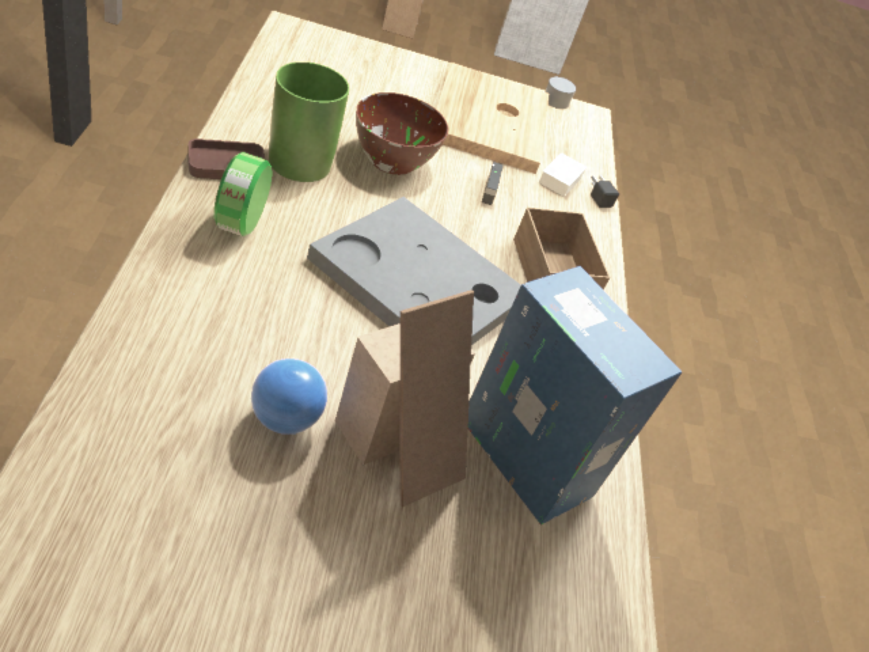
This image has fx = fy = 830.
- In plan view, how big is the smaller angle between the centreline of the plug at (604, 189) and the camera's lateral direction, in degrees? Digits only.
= 71
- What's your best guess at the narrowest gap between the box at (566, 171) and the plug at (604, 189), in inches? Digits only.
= 0.5
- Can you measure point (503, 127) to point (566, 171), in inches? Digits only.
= 4.6
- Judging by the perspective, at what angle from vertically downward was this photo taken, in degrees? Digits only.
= 46
